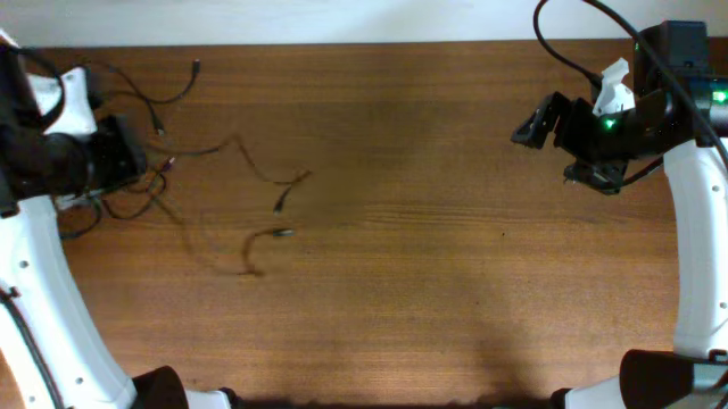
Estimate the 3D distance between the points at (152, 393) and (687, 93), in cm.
50.9
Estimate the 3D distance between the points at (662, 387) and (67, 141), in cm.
55.6
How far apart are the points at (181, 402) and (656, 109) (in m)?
0.506
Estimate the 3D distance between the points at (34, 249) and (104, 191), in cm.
17.1
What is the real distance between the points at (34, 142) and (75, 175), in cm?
7.9
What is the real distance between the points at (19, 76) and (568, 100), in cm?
55.8
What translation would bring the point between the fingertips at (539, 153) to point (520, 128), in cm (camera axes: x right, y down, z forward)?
-3.5, -2.9, -3.2
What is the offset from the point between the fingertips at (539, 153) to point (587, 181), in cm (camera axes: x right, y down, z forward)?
5.1, 3.8, -3.0
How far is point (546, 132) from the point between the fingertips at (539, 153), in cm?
9.1
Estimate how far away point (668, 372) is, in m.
0.422
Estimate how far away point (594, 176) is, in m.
0.617
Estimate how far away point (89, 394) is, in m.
0.379
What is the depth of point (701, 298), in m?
0.418
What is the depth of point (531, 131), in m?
0.608
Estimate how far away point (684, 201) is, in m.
0.448
